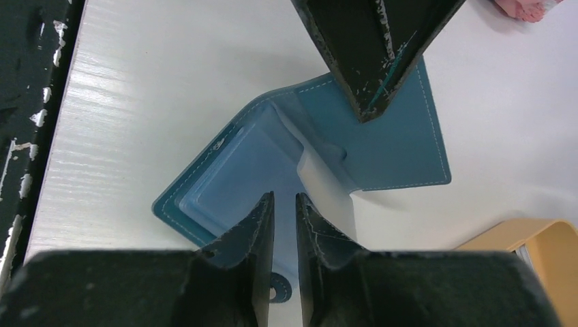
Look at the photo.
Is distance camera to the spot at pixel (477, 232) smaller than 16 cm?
Nope
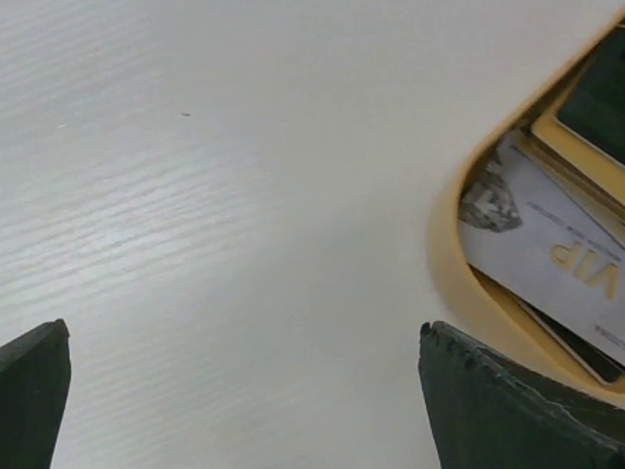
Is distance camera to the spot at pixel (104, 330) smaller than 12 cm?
Nope
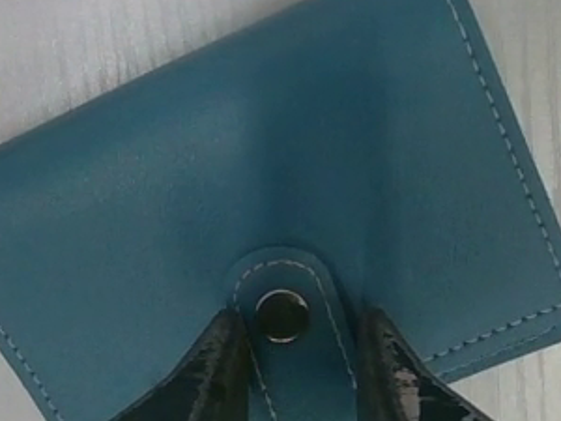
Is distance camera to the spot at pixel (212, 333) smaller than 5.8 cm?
Nope
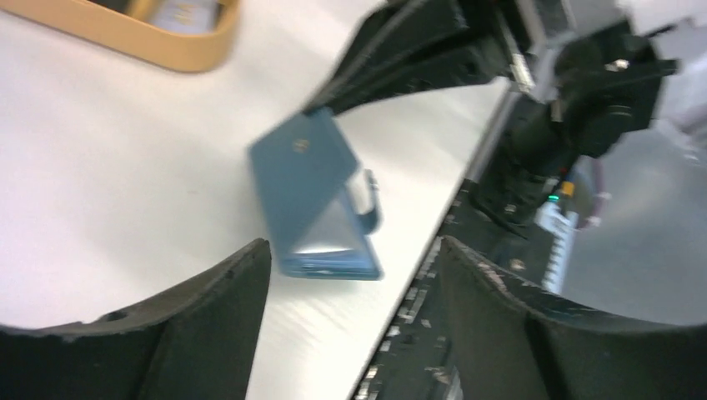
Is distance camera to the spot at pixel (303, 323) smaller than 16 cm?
Nope
